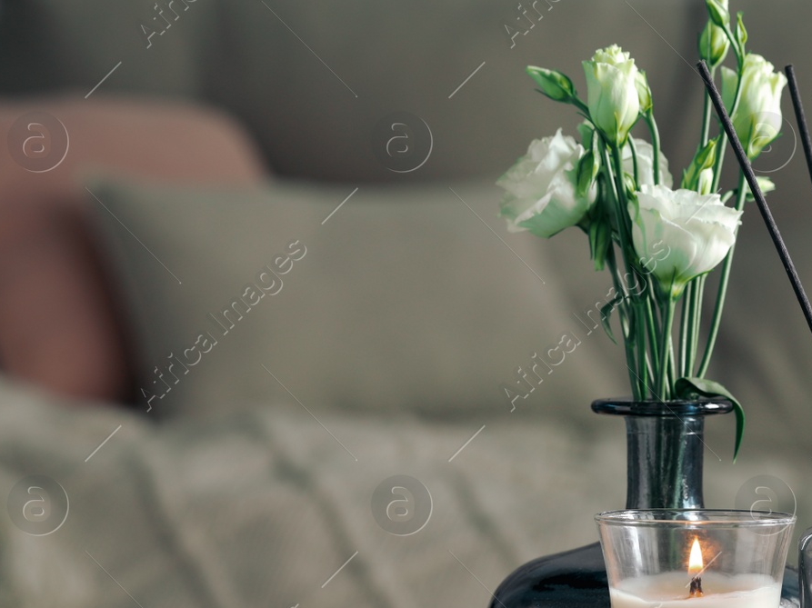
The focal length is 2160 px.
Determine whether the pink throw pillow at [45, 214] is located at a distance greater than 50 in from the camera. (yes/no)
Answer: Yes
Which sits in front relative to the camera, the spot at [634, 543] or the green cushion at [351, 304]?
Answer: The spot at [634, 543] is closer.
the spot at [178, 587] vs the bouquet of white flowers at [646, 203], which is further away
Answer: It's the spot at [178, 587].
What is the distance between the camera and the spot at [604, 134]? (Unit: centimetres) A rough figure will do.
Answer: I'd say 100 cm.
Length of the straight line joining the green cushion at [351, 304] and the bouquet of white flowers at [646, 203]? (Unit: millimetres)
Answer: It's about 941 mm.
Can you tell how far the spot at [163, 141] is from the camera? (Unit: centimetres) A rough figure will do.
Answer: Depth: 204 cm.
